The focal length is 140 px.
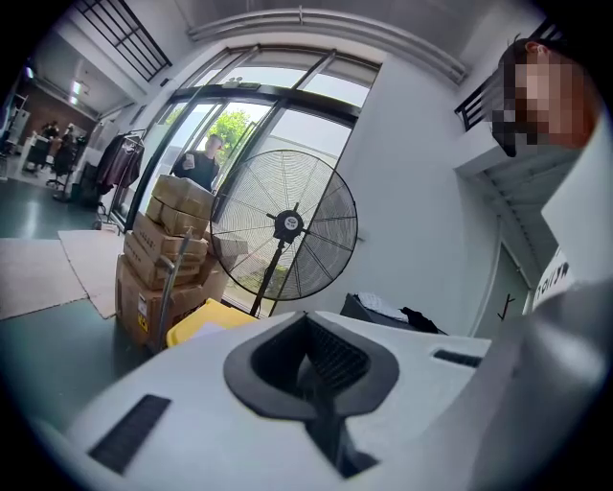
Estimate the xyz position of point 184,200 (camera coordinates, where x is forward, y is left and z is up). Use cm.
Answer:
(56.2, 59.5, 21.0)

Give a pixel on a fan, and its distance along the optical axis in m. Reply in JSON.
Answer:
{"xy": [286, 225], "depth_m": 0.653}

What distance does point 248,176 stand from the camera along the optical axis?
643 millimetres

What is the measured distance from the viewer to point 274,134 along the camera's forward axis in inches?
55.96

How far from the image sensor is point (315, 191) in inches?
29.10

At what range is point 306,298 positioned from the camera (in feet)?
3.396

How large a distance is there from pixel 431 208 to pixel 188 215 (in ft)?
5.759

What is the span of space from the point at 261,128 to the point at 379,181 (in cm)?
142.6

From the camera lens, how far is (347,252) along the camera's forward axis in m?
0.789

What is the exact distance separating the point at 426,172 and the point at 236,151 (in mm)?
1994

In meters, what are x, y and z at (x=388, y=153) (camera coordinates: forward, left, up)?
(1.035, -0.704, 0.782)

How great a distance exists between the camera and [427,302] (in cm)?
101.9

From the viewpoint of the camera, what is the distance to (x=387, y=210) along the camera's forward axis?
1032mm

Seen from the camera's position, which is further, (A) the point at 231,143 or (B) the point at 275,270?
(A) the point at 231,143

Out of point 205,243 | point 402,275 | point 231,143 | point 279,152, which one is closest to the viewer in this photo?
point 279,152

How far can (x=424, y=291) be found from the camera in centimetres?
102.0

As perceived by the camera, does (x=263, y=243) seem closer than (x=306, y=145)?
Yes

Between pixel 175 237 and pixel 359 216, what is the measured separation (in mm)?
1145
